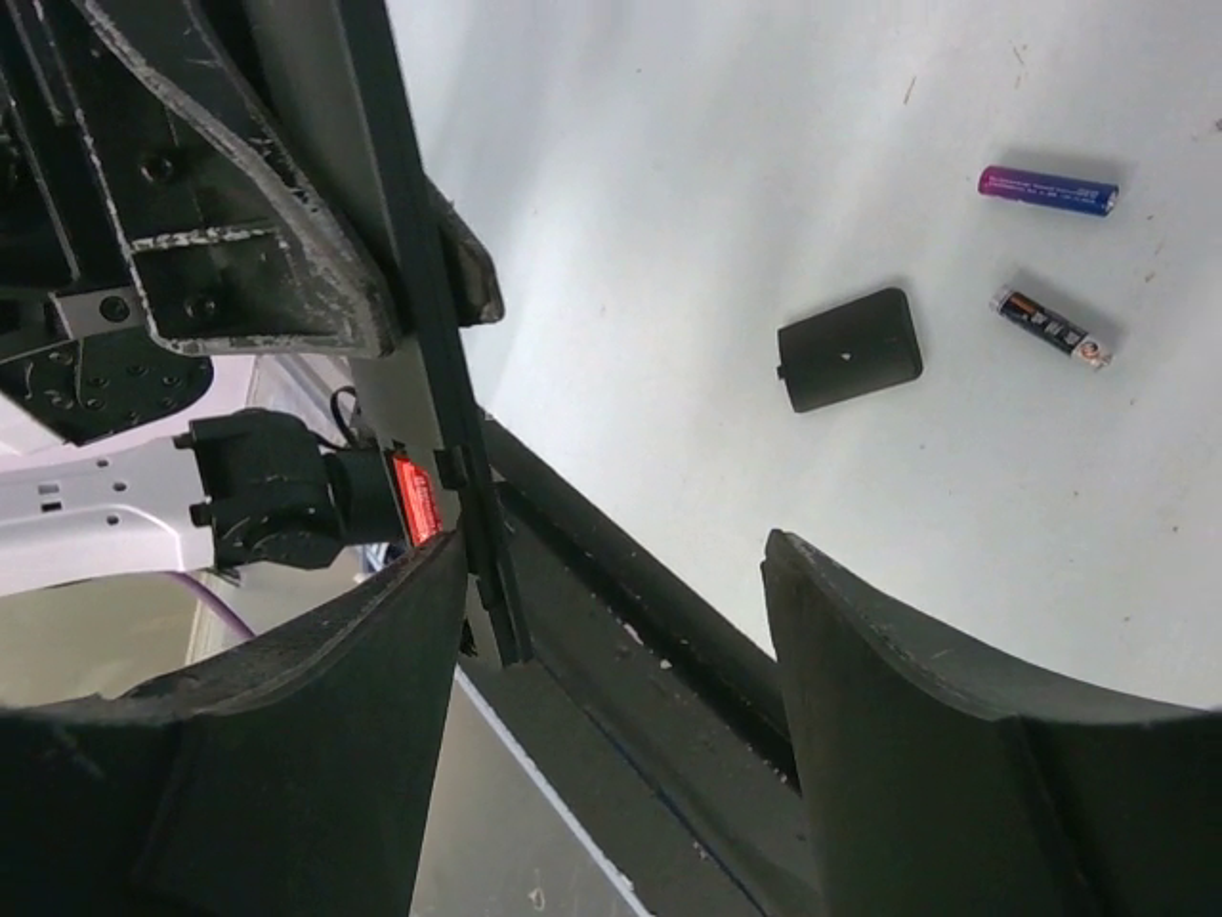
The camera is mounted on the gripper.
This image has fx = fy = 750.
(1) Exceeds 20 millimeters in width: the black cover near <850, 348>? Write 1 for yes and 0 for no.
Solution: 1
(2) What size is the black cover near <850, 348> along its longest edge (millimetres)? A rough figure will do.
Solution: 57 millimeters
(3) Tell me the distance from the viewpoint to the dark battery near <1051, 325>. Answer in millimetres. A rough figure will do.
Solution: 251 millimeters
